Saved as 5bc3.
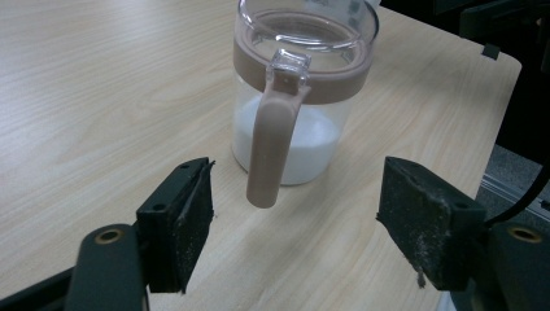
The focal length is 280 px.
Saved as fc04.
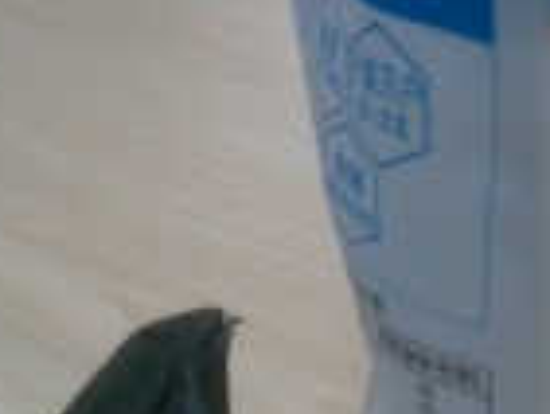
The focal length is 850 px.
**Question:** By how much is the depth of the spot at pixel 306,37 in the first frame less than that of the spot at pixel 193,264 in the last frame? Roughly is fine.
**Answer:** 122 millimeters

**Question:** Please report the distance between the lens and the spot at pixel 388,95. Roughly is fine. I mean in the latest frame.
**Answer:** 73 millimeters

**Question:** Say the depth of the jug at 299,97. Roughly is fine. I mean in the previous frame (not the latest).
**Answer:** 128 millimeters

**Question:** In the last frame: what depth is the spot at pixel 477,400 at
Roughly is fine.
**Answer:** 82 millimeters

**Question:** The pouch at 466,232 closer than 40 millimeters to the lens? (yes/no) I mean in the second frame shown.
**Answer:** no

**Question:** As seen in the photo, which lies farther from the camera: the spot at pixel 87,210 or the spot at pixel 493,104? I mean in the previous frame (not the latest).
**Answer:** the spot at pixel 493,104

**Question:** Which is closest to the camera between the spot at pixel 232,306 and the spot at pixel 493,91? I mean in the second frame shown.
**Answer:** the spot at pixel 493,91

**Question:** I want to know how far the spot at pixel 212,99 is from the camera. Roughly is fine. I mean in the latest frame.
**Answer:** 408 millimeters

